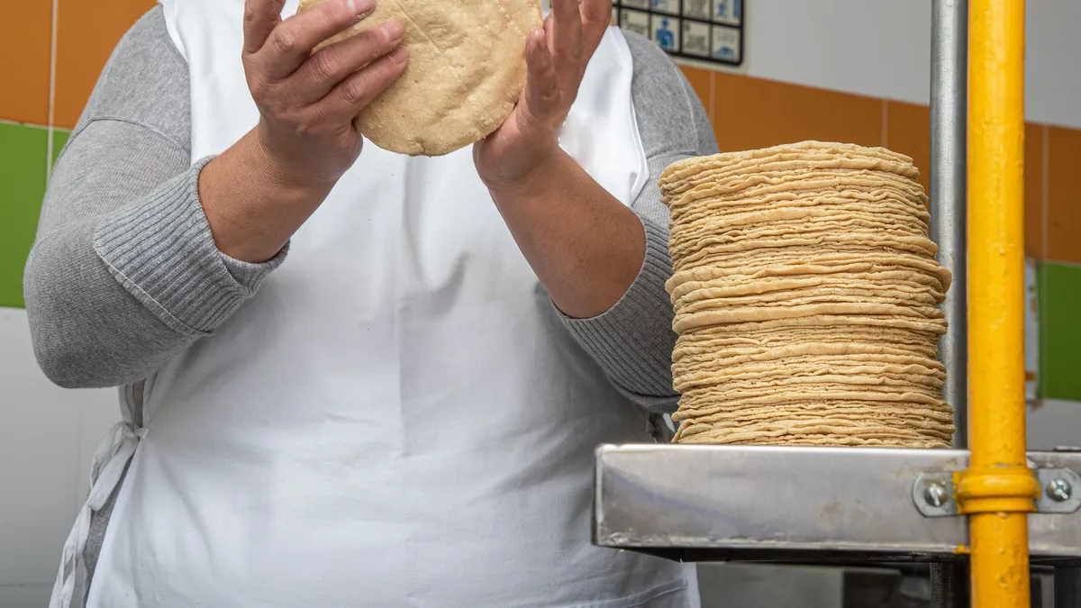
Q1. Determine whether the stack of tortillas at column 805, row 300 or the gray knit sweater at column 187, row 288 is closer to the camera.
A1. the stack of tortillas

Q2. Work out how far the sweater cuff at column 177, row 258 is from the camera's viewpoint.
A2. ~1.25 metres

Q3. Wider than 0.2 metres? I mean the sweater cuff at column 177, row 258.
A3. no

Q4. Please work out how wide the gray knit sweater at column 187, row 288 is.
A4. ~0.46 metres

Q5. What's the straight distance from the sweater cuff at column 177, row 258 over to the stack of tortillas at column 805, row 300?
A5. ~0.45 metres

